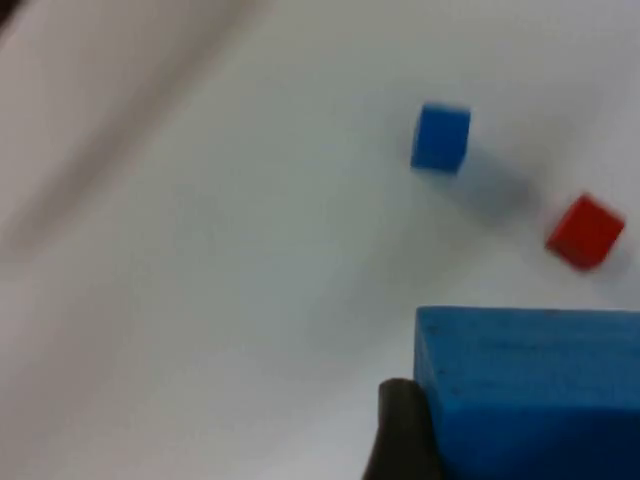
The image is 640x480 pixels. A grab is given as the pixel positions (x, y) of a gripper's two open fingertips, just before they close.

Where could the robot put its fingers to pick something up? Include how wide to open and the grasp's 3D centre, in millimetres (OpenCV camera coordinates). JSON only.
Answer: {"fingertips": [[539, 211], [616, 261]], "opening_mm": 53, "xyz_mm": [155, -13, 369]}

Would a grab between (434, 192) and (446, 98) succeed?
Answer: Yes

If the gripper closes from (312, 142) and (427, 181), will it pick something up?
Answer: No

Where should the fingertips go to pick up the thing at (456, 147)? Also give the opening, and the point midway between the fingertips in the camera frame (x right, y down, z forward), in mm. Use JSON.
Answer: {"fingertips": [[396, 138], [479, 150]], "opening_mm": 51, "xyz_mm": [74, -70, 382]}

